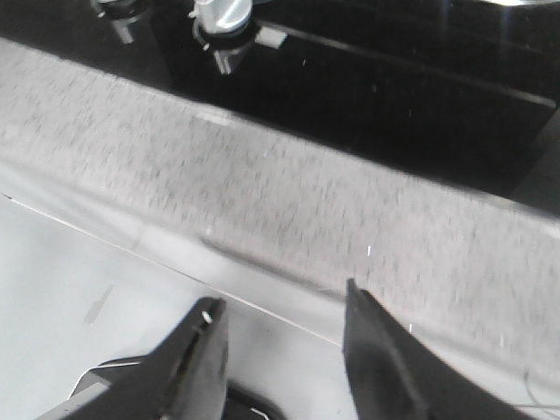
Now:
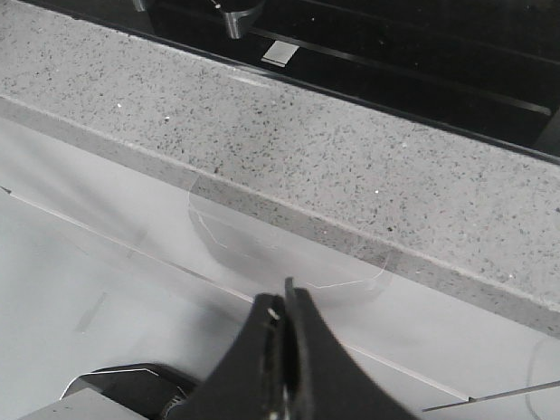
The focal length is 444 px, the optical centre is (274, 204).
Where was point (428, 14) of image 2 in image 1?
[422, 53]
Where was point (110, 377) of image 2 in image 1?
[120, 369]
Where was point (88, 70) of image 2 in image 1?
[76, 117]
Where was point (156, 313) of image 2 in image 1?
[161, 305]
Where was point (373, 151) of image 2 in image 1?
[365, 207]
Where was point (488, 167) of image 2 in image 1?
[482, 225]
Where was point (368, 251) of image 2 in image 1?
hidden
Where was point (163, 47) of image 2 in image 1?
[151, 92]
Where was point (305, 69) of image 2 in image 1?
[296, 117]
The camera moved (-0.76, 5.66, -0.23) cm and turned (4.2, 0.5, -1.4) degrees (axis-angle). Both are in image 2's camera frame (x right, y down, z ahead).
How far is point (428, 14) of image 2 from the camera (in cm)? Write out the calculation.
Same point in image 1: (422, 53)
Lens distortion: small
Without the rotation = (422, 53) rotated by (-4.2, -0.5, 1.4) degrees = (418, 92)
Shift in y = 92 - 14 = 78 px
Pixels from centre = 92 - 204 = -112 px
Depth = (focal length * move down - pixels from centre * move ahead) / shift = (444 * 5.66 - (-112) * (-0.23)) / 78 = (2513.04 - 25.76) / 78 = 2487.28 / 78 = 31.9 cm
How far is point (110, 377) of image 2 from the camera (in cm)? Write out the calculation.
Same point in image 1: (120, 369)
Lens distortion: small
Without the rotation = (120, 369) rotated by (-4.2, -0.5, 1.4) degrees = (106, 404)
Shift in y = 404 - 377 = 27 px
Pixels from centre = 404 - 204 = 200 px
Depth = (focal length * move down - pixels from centre * move ahead) / shift = (444 * 5.66 - 200 * (-0.23)) / 27 = (2513.04 - (-46)) / 27 = 2559.04 / 27 = 94.8 cm
